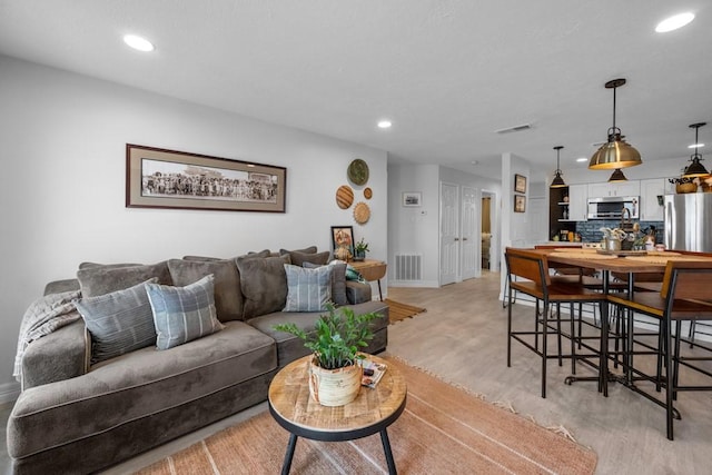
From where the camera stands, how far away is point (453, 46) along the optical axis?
2021mm

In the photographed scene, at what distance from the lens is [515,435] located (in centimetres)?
182

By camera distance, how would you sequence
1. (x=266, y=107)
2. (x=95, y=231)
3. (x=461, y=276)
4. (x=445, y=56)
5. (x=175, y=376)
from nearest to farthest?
1. (x=175, y=376)
2. (x=445, y=56)
3. (x=95, y=231)
4. (x=266, y=107)
5. (x=461, y=276)

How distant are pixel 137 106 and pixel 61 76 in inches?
19.2

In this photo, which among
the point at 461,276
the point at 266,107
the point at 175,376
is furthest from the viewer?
the point at 461,276

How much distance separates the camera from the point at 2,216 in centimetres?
220

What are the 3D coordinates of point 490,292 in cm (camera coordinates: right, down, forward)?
(244, 99, 573)

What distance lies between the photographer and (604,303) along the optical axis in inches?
84.1

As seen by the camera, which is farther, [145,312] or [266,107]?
[266,107]

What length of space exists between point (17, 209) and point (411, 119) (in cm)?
345

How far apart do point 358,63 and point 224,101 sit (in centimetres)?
147

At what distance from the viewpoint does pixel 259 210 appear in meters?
3.53

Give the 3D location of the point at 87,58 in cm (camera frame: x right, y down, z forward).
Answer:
(-190, -127, 222)

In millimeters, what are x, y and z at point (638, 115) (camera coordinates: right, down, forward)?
(2888, -1253, 3217)

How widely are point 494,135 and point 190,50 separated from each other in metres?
3.47

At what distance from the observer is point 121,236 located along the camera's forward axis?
2689mm

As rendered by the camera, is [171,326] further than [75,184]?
No

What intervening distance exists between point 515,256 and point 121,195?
330cm

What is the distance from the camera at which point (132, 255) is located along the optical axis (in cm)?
274

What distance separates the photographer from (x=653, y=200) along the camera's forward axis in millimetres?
5414

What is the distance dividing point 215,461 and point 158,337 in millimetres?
820

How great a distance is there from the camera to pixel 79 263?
8.20ft
